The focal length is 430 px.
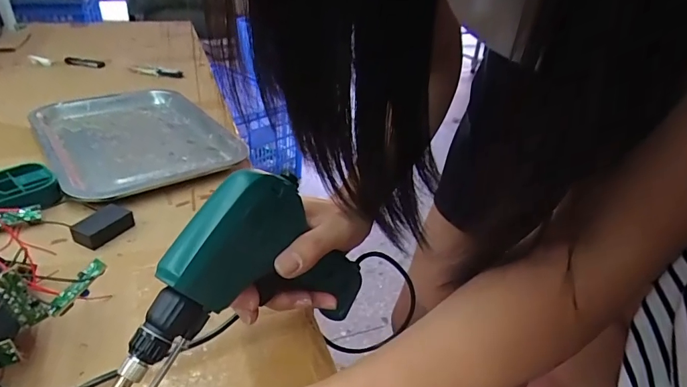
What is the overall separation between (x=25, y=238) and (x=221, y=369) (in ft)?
0.83

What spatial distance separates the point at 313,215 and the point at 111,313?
183mm

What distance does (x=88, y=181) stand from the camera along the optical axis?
500 mm

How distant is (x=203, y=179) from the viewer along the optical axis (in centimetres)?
50.6

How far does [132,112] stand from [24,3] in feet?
3.41

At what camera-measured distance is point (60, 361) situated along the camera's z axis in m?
0.30

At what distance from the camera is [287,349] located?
1.057ft

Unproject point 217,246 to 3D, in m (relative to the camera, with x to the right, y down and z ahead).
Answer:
(-0.069, 0.029, 0.235)

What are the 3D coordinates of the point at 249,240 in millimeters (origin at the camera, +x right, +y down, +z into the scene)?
(-55, 27, 255)

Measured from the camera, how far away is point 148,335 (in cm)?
21.7

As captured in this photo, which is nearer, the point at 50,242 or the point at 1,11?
the point at 50,242

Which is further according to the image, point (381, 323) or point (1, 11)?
point (381, 323)

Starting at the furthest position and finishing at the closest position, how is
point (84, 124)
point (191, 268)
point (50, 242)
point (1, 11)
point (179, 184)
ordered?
point (1, 11) → point (84, 124) → point (179, 184) → point (50, 242) → point (191, 268)

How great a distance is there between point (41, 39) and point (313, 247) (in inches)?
45.92

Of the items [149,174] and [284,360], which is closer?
[284,360]

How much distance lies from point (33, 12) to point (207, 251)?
154.9 cm

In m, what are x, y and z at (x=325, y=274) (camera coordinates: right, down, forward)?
(-0.014, 0.062, 0.330)

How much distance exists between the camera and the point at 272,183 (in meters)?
0.26

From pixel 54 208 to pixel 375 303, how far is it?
1.14 meters

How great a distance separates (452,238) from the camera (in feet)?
2.06

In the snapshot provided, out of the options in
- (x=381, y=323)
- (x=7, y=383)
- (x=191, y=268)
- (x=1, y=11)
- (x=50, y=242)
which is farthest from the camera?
(x=381, y=323)

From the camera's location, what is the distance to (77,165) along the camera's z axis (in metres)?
0.53

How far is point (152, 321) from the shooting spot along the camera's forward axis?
0.725 ft
